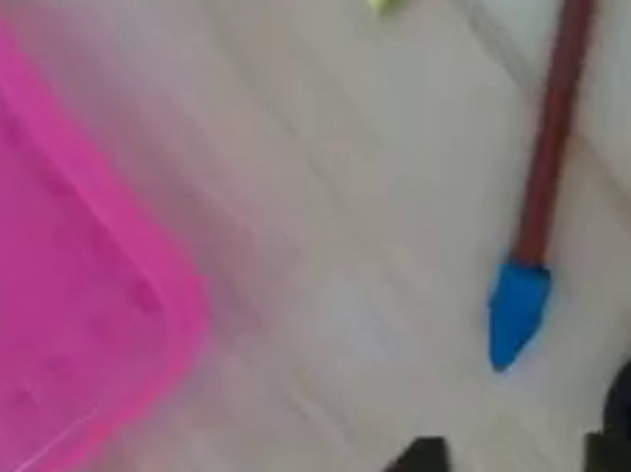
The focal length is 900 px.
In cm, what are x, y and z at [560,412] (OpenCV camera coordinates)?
(5.6, 4.0, 19.9)

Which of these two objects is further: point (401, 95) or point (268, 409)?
point (268, 409)

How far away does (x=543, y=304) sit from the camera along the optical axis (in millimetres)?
191

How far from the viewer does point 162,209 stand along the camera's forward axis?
227 millimetres

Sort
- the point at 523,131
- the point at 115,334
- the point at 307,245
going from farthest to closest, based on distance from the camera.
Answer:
the point at 115,334
the point at 307,245
the point at 523,131

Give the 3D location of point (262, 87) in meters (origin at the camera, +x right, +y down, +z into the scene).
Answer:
(-0.011, -0.034, 0.213)

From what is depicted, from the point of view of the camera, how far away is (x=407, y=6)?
0.650ft

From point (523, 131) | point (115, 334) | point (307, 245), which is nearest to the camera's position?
point (523, 131)

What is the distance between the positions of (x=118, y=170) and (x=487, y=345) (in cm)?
10.0

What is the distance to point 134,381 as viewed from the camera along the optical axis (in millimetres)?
236

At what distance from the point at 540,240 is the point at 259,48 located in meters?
0.077

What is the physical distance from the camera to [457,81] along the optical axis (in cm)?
19.7

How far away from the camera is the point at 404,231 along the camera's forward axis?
0.677ft

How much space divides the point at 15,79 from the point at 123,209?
0.041 m

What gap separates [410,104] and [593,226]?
0.049 meters

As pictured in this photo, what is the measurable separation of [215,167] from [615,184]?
0.306 feet

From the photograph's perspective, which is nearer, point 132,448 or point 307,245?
point 307,245

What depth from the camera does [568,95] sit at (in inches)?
7.36

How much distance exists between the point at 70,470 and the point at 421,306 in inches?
4.29

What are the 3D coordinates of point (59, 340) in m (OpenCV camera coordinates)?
(-0.066, 0.028, 0.243)

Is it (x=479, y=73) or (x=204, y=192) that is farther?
(x=204, y=192)

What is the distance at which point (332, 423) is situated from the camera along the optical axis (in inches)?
8.67

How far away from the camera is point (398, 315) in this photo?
0.210 metres
